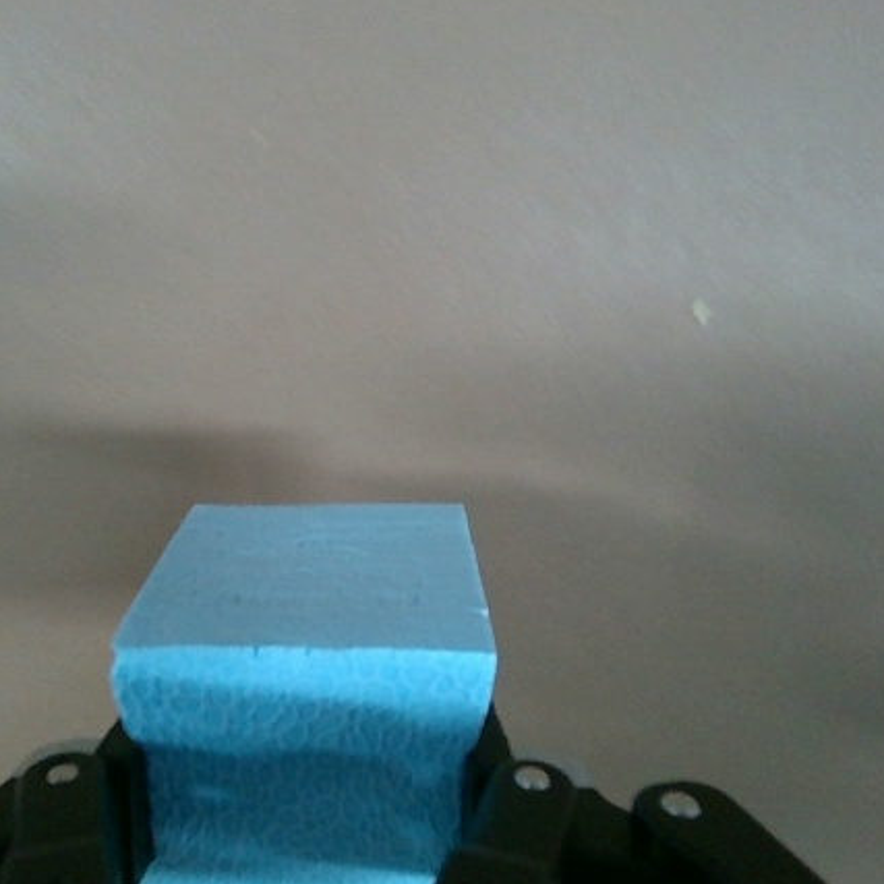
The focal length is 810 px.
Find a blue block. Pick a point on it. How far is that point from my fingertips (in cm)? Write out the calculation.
Where the fingertips would meet: pixel (318, 736), depth ≈ 16.4 cm
Blue block: pixel (305, 651), depth ≈ 12.4 cm
Ahead = object depth − fingertip depth = 12.4 − 16.4 = -4.0 cm
Right of the fingertips ≈ 0.1 cm
Down from the fingertips ≈ -2.9 cm
Straight-line distance = √(ahead² + right² + down²) = √((-4.0)² + 0.1² + (-2.9)²) = 4.9 cm
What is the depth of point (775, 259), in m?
0.253
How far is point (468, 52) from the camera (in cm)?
23.3
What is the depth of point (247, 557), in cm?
15.6
